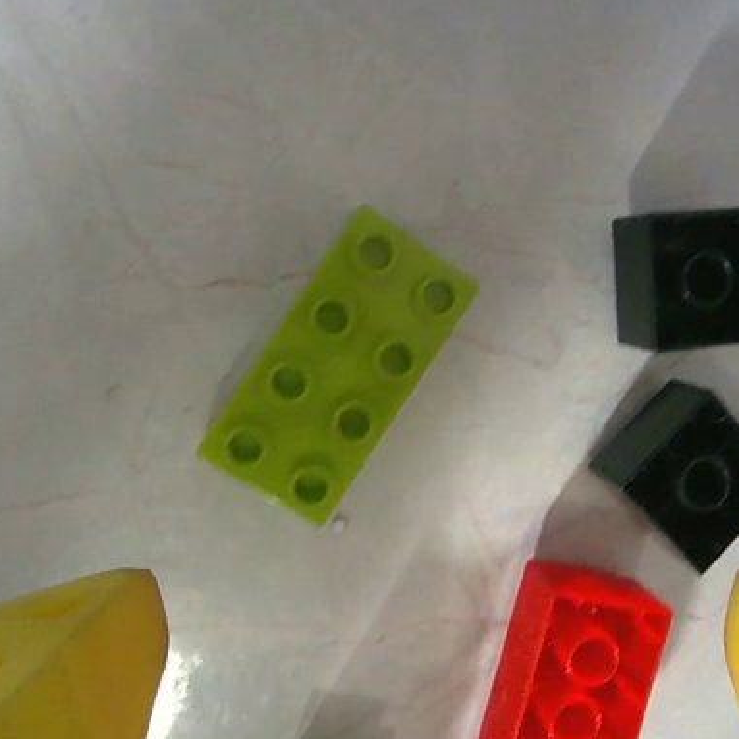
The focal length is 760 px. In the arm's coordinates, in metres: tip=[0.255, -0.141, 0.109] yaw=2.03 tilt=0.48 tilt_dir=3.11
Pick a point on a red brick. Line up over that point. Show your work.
Red brick: pixel (575, 680)
Going straight down, the gripper lands at: (363, 477)
Gap right in the image ≈ 0.048 m
Gap up in the image ≈ -0.050 m
Image right, in the arm's axes = (cos(yaw), sin(yaw)) = (cos(2.03), sin(2.03)) = (-0.443, 0.896)
Image up, in the arm's axes = (-sin(yaw), cos(yaw)) = (-0.896, -0.443)
Move = gap right * image right + gap up * image up = 0.048 * (-0.443, 0.896) + (-0.050) * (-0.896, -0.443) = (0.024, 0.065) m
New position = tip + move = (0.255, -0.141) + (0.024, 0.065) = (0.279, -0.076) m
Distance to move = sqrt(0.024^2 + 0.065^2) = 0.069 m
Lined up before moving (within 0.02 m)? 0.069 >= 0.02, so no
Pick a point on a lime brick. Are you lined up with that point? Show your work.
Lime brick: pixel (338, 365)
Going straight down, the gripper lands at: (363, 477)
Gap right in the image ≈ -0.005 m
Gap up in the image ≈ 0.024 m
Image right, in the arm's axes = (cos(yaw), sin(yaw)) = (cos(2.03), sin(2.03)) = (-0.443, 0.896)
Image up, in the arm's axes = (-sin(yaw), cos(yaw)) = (-0.896, -0.443)
Move = gap right * image right + gap up * image up = -0.005 * (-0.443, 0.896) + 0.024 * (-0.896, -0.443) = (-0.019, -0.015) m
New position = tip + move = (0.255, -0.141) + (-0.019, -0.015) = (0.236, -0.156) m
Distance to move = sqrt((-0.019)^2 + (-0.015)^2) = 0.024 m
Lined up (within 0.02 m)? 0.024 >= 0.02, so no
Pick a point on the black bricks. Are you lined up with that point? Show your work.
Black bricks: pixel (695, 276)
Going straight down, the gripper lands at: (363, 477)
Gap right in the image ≈ 0.075 m
Gap up in the image ≈ 0.042 m
Image right, in the arm's axes = (cos(yaw), sin(yaw)) = (cos(2.03), sin(2.03)) = (-0.443, 0.896)
Image up, in the arm's axes = (-sin(yaw), cos(yaw)) = (-0.896, -0.443)
Move = gap right * image right + gap up * image up = 0.075 * (-0.443, 0.896) + 0.042 * (-0.896, -0.443) = (-0.071, 0.049) m
New position = tip + move = (0.255, -0.141) + (-0.071, 0.049) = (0.184, -0.092) m
Distance to move = sqrt((-0.071)^2 + 0.049^2) = 0.086 m
Lined up (within 0.02 m)? 0.086 >= 0.02, so no
